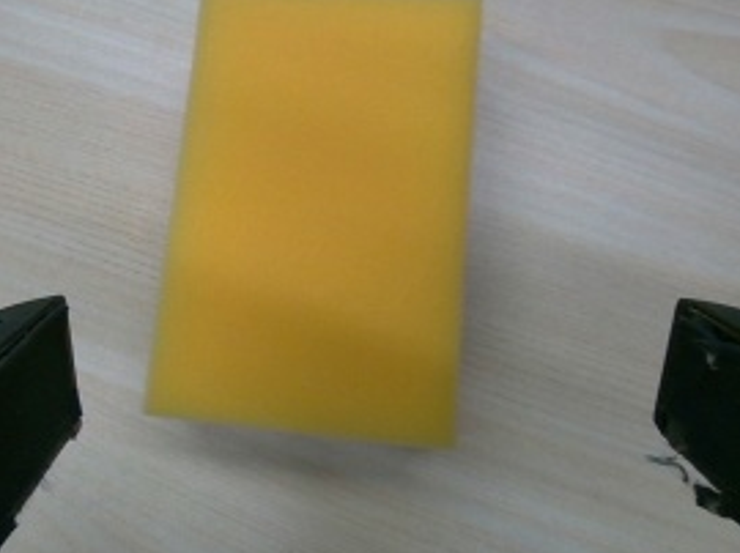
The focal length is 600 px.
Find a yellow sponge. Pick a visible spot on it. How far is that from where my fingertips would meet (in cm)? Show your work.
Where the fingertips would meet: at (358, 324), depth: about 11.2 cm
Yellow sponge: at (311, 307), depth: about 13.2 cm
Forward = object depth - fingertip depth = 13.2 - 11.2 = 2.0 cm
Right of the fingertips: about -0.9 cm
Down from the fingertips: about -0.2 cm
Total distance = sqrt(forward^2 + right^2 + down^2) = sqrt(2.0^2 + (-0.9)^2 + (-0.2)^2) = 2.2 cm
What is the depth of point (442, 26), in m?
0.140
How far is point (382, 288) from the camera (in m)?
0.131
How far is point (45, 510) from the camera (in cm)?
16.2
